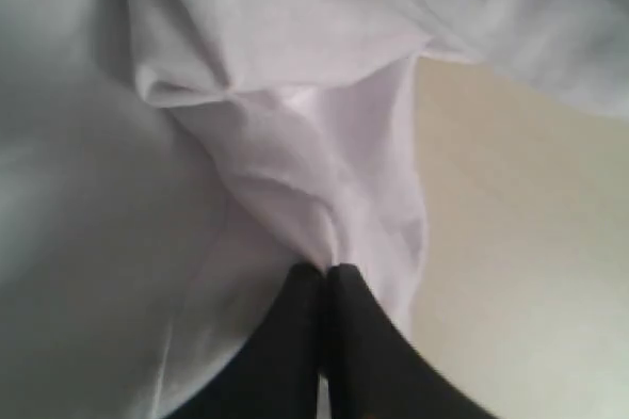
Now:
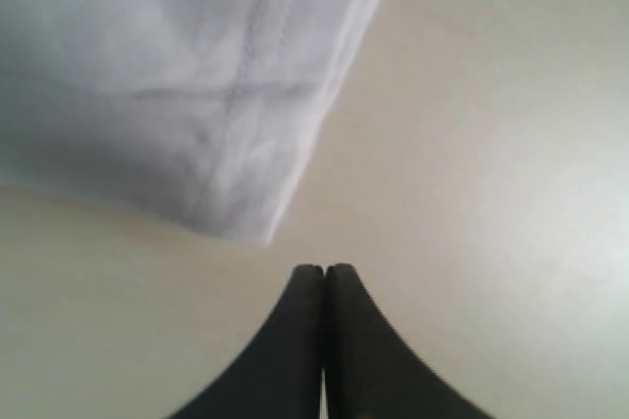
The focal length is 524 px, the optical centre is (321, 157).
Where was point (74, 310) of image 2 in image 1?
hidden
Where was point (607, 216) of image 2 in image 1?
[594, 342]
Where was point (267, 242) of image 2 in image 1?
hidden
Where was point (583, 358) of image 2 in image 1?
out of view
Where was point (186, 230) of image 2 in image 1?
hidden
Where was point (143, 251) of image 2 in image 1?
hidden
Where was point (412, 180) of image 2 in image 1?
[471, 296]
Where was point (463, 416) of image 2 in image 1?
on the gripper
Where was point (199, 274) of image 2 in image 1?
hidden
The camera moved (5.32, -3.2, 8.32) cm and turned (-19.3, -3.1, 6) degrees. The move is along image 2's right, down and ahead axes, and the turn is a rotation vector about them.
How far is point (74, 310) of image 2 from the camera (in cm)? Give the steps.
Same point in image 1: hidden, so can't triangulate
Estimated depth ~ 13.8 cm
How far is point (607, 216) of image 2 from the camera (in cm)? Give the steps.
Same point in image 1: (594, 342)
Lens distortion: small
With the camera's turn undone = (594, 342) rotated by (19.3, 3.1, -6) degrees = (625, 131)
Disparity in y = 131 - 216 = -85 px
Pixels from centre = 131 - 157 = -26 px
Depth = (focal length * move down - pixels from centre * move ahead) / disparity = (524 * (-3.2) - (-26) * 8.32) / (-85) = (-1676.8 - (-216.32)) / (-85) = -1460.48 / (-85) = 17.2 cm
